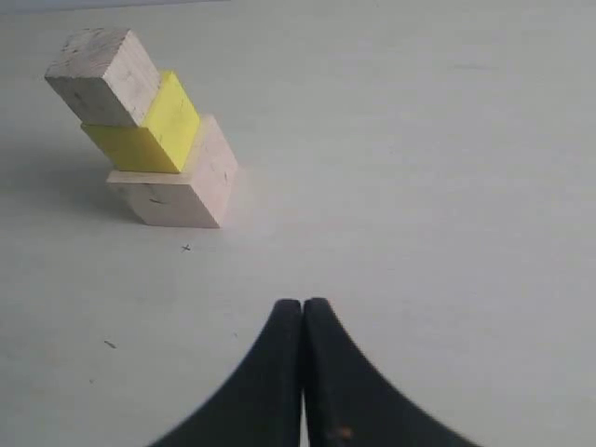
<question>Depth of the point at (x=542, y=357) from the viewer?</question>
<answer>33.3 cm</answer>
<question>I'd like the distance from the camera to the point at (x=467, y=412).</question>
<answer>32.4 cm</answer>
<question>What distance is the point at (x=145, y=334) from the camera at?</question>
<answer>40.7 cm</answer>
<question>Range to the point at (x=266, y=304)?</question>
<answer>39.8 cm</answer>
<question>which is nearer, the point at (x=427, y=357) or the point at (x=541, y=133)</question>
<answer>the point at (x=427, y=357)</answer>
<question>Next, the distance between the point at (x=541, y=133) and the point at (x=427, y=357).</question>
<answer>23.8 cm</answer>
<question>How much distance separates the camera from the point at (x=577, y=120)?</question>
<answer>43.1 cm</answer>
